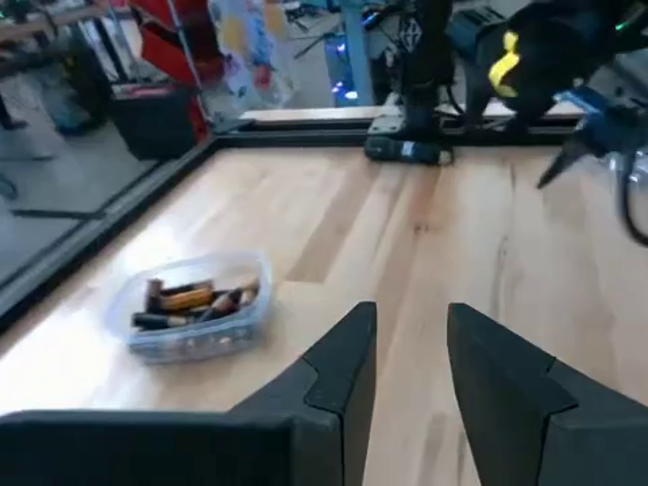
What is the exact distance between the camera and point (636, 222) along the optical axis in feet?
1.436

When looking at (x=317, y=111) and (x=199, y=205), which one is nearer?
(x=199, y=205)

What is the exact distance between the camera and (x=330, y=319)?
0.420 metres

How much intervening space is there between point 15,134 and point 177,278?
133.80 inches

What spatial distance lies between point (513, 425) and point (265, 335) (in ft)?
1.213

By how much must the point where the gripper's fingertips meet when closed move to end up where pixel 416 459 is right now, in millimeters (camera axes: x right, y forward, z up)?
(42, 188, -130)

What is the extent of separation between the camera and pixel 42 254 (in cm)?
217.3

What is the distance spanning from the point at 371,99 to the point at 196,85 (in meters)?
1.091

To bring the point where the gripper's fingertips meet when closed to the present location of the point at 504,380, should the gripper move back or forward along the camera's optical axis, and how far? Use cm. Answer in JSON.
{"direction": "back", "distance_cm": 3.9}

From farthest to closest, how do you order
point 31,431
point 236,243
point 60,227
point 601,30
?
1. point 60,227
2. point 236,243
3. point 601,30
4. point 31,431

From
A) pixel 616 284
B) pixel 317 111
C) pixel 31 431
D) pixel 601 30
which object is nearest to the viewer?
pixel 31 431

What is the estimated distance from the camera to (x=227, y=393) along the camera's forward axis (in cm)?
37.6

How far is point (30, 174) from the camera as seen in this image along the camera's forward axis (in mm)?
2986

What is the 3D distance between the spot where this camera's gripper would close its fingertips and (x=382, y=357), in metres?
0.277

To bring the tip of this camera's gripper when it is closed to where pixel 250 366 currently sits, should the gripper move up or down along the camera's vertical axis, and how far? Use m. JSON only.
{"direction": "down", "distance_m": 0.090}

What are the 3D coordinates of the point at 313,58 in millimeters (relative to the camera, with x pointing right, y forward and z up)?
(-67, 3281, 1371)

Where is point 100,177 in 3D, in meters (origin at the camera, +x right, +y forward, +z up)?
(-1.338, 2.786, 0.395)

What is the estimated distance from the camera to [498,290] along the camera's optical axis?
0.403 m

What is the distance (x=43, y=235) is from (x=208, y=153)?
1.935 m

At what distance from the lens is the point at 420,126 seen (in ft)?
2.101

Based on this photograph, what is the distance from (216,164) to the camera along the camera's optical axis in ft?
2.518

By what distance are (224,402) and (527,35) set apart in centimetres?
36.6

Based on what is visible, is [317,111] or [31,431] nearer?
[31,431]

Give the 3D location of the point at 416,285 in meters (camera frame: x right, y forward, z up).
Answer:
(0.093, 0.432, -0.043)

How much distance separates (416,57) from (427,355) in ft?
1.313

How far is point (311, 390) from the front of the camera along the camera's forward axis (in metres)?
0.064
